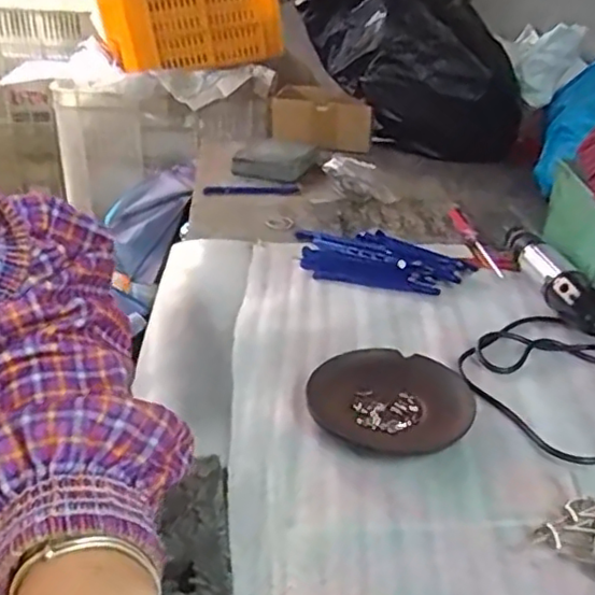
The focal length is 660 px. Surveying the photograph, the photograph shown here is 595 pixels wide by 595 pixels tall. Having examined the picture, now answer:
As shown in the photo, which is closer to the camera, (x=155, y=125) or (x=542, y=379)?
(x=542, y=379)

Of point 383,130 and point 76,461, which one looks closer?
point 76,461

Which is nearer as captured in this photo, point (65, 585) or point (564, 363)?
point (65, 585)

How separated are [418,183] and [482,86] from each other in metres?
0.157

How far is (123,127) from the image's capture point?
4.409ft

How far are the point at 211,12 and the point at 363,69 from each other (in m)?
0.508

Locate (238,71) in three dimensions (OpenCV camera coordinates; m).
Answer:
(-0.117, -0.451, 1.348)

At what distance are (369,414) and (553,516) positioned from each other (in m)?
0.133

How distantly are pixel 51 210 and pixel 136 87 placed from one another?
1.020 meters

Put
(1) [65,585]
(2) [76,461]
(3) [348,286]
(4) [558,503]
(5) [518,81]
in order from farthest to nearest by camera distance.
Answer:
(5) [518,81], (3) [348,286], (4) [558,503], (2) [76,461], (1) [65,585]

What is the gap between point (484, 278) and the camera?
25.25 inches

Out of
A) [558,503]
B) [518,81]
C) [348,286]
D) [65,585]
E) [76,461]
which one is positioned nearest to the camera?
[65,585]

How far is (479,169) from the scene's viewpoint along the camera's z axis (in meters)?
0.958

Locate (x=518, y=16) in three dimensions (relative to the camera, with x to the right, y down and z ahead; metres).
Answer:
(0.449, -0.571, 1.351)

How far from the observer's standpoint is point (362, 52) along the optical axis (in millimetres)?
972

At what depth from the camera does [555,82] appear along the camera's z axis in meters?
0.968

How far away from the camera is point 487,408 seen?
1.536ft

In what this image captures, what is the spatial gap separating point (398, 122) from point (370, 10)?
0.157 metres

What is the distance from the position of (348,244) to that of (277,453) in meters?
0.318

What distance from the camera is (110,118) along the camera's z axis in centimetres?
133.4

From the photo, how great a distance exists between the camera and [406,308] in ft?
1.957

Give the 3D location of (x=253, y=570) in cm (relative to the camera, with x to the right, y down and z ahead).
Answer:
(-2.3, 14.4, 34.4)

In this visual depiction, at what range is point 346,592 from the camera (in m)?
0.331
